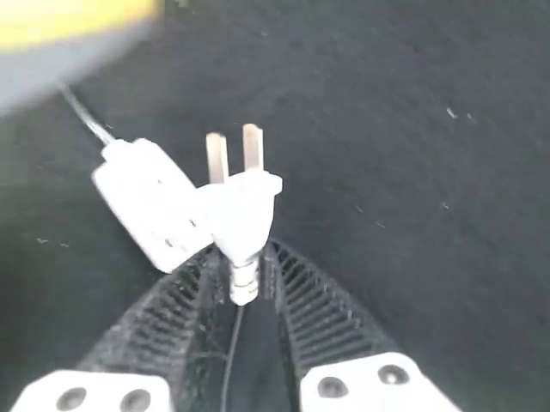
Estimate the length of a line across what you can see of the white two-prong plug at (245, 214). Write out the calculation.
True span ≈ 2.0 cm
Edge pixels: (208, 224), (273, 207)
Span in pixels = √((273 - 208)² + (224 - 207)²) = 67 px
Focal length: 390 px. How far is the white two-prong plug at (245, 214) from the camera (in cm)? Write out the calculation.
Distance = focal length · true span / span in pixels = 390 · 2.0 / 67 = 11.6 cm
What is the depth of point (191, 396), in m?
0.084
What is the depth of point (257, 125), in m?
0.180
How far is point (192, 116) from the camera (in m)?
0.178
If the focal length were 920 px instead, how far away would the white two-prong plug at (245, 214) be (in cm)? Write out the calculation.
Distance = focal length · true span / span in pixels = 920 · 2.0 / 67 = 27.5 cm
